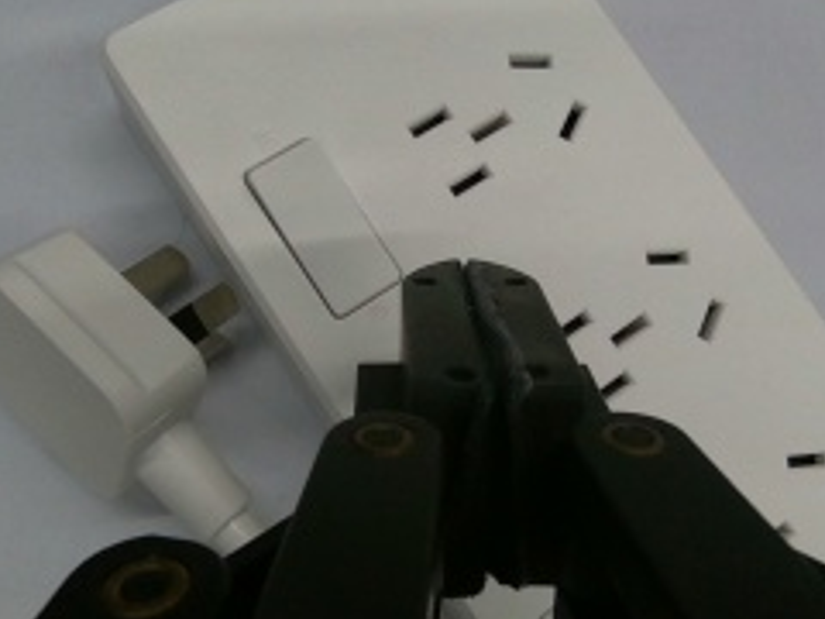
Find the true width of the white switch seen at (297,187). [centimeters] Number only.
1.4
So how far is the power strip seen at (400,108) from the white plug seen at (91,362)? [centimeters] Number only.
6.7
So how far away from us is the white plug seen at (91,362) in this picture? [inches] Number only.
4.1
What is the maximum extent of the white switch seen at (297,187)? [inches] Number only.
1.1
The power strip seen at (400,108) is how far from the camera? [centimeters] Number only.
13.3
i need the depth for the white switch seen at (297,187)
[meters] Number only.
0.127
